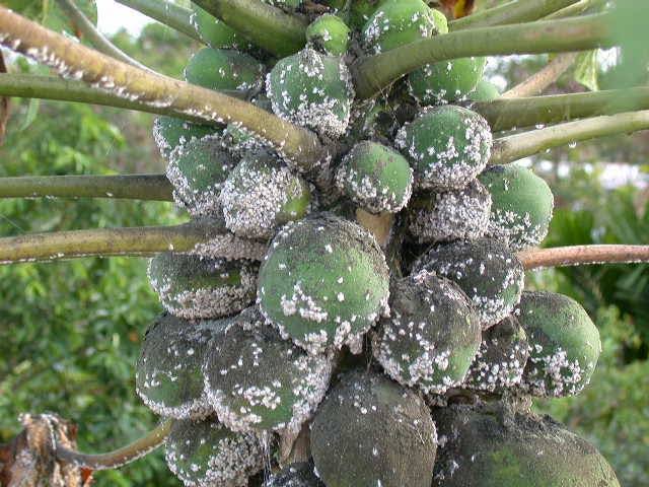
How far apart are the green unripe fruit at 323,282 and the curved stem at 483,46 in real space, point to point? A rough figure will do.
25 centimeters
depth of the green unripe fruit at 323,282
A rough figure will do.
102 centimeters
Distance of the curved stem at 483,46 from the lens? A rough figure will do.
94 centimeters
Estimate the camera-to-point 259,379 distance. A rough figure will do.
103 centimeters
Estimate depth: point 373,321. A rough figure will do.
105 centimeters
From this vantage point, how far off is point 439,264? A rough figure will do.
112 centimeters
